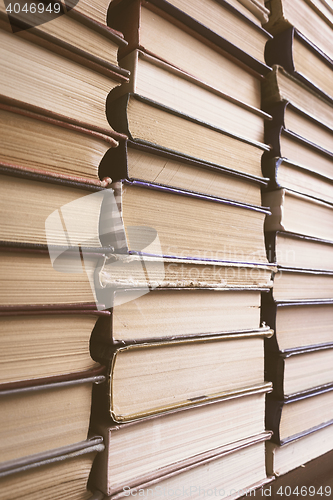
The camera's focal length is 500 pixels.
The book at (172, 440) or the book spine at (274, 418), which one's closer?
The book

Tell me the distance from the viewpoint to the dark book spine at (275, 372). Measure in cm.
37.9 centimetres

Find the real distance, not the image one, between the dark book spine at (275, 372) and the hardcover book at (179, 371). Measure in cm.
9.9 centimetres

